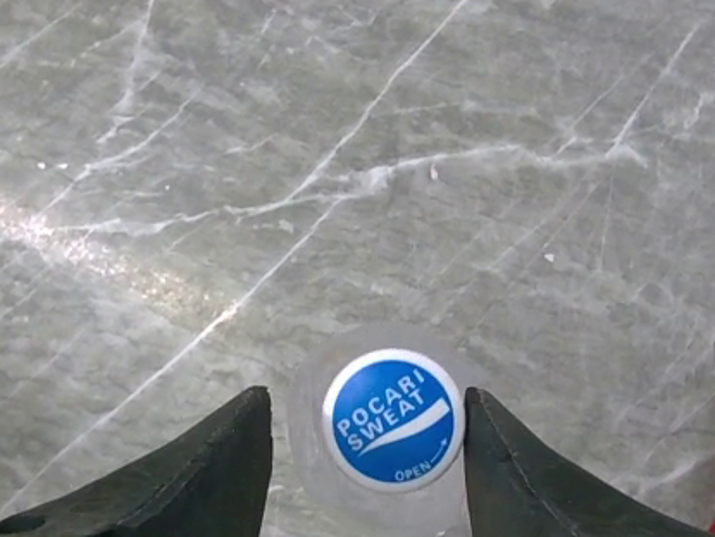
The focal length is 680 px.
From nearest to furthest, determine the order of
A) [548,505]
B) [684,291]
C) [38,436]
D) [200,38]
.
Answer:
[548,505] < [38,436] < [684,291] < [200,38]

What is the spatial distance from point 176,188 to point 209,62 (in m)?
0.073

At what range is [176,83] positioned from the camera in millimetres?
378

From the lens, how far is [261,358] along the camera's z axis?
0.345 meters

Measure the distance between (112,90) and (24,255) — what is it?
0.100 meters

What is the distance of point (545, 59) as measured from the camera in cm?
38.6

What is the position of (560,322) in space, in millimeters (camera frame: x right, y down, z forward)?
(108, 29, 353)

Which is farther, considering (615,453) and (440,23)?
(440,23)

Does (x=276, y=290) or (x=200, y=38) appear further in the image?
(x=200, y=38)

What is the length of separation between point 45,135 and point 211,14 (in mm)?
110

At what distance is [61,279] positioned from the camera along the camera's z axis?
35.3 centimetres

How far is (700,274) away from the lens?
1.183ft

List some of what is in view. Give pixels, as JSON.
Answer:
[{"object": "clear bottle", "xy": [379, 503]}, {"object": "blue bottle cap", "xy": [393, 415]}]

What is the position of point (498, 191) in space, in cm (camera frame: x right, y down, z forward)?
(7.7, -4.1, 36.8)

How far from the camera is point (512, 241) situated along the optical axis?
362mm

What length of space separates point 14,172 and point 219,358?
146 millimetres

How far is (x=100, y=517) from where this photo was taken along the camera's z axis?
3.08 inches

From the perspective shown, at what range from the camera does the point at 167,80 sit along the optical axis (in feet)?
1.241
